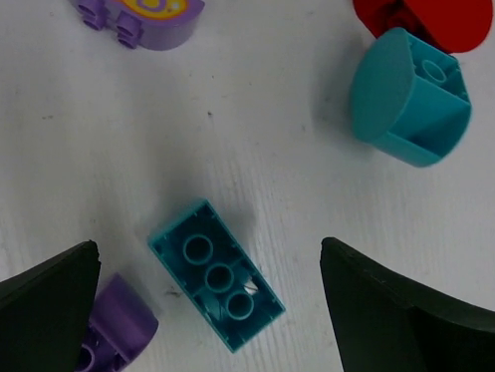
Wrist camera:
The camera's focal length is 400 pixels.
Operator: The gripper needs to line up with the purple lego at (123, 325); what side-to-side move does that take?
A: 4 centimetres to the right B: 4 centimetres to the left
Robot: B: 4 centimetres to the left
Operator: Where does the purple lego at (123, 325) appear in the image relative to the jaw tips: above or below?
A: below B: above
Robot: A: below
